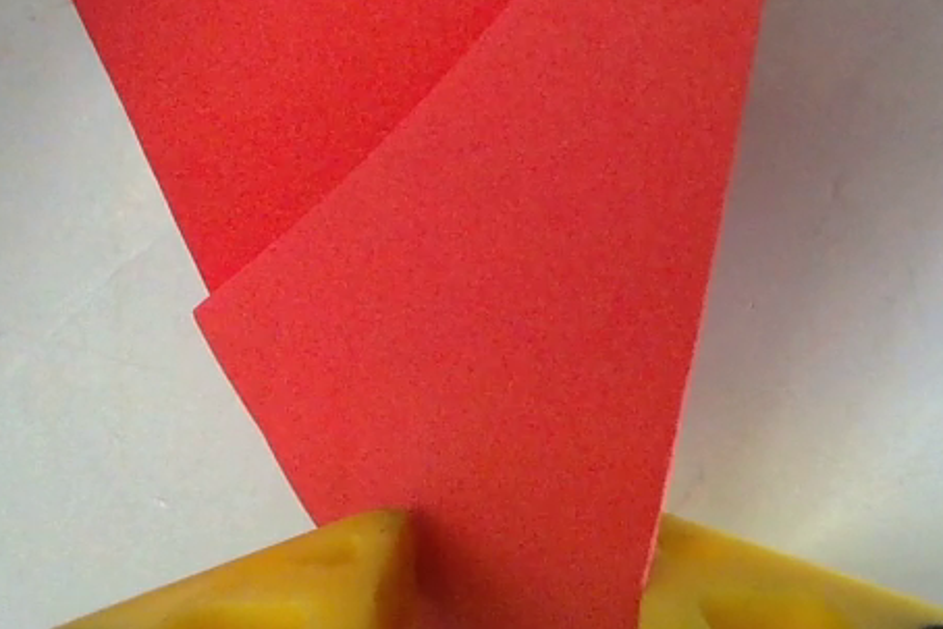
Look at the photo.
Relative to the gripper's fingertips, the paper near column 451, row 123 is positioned 0.007 m to the left, 0.044 m up and 0.022 m forward.
